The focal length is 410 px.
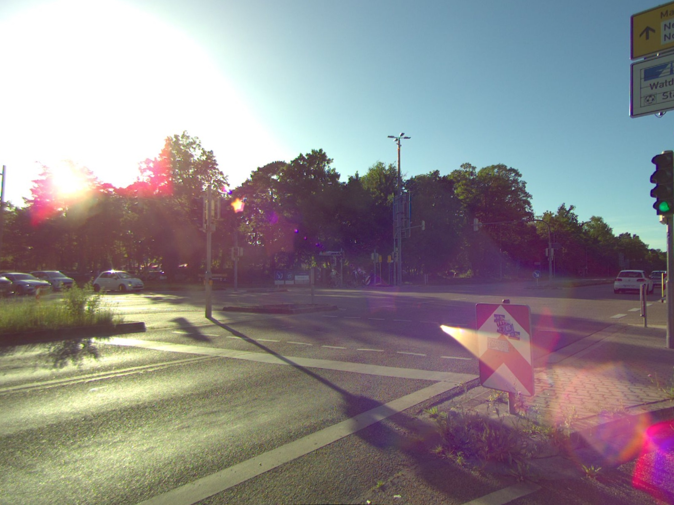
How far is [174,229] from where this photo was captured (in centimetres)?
5057

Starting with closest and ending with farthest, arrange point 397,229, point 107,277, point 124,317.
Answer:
point 124,317 < point 107,277 < point 397,229

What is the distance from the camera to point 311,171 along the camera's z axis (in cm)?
6072

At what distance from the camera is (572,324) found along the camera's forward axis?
9.91m

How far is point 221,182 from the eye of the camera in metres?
54.6

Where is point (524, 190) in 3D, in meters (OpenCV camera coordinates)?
(36.05, -11.35, 79.45)

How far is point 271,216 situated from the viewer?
49394 mm

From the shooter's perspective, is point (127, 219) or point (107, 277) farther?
point (127, 219)

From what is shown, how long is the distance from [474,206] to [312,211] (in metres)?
31.3

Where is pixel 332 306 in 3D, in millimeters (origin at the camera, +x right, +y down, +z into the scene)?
(-141, 1702, 13544)

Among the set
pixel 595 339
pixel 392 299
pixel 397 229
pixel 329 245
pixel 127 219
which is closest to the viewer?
pixel 595 339

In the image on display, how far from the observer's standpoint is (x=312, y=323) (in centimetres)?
972

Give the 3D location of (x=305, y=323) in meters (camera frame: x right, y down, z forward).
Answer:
(-0.73, 1.59, 9.63)

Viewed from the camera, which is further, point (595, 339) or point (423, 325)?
point (423, 325)

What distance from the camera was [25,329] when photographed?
776cm

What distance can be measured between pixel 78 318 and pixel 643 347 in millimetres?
10800

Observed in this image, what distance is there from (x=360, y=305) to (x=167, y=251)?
45.1 metres

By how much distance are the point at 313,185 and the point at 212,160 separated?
1977 centimetres

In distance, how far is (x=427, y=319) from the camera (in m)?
10.6

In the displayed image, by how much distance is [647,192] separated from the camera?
7.91 metres

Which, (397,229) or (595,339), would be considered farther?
(397,229)

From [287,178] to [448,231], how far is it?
28536 millimetres

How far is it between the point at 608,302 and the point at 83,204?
7476cm
